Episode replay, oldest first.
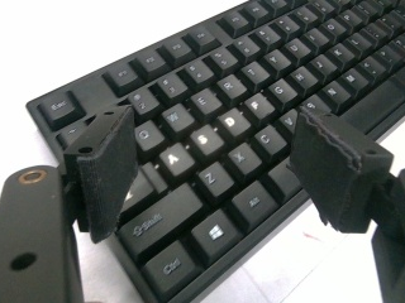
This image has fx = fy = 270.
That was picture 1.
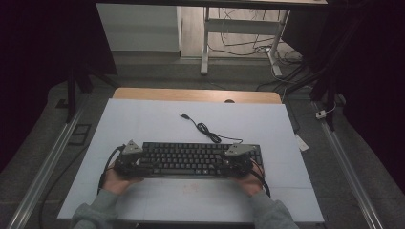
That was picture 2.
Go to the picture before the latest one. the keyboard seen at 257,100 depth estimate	15.6 centimeters
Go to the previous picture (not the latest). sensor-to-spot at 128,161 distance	10.0 centimeters
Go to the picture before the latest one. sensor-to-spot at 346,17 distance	19.8 centimeters
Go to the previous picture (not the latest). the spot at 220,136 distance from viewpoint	14.7 centimeters
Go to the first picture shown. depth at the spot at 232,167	13.9 centimeters
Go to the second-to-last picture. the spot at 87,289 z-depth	12.1 centimeters
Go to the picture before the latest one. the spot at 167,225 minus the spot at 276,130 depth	-3.3 centimeters
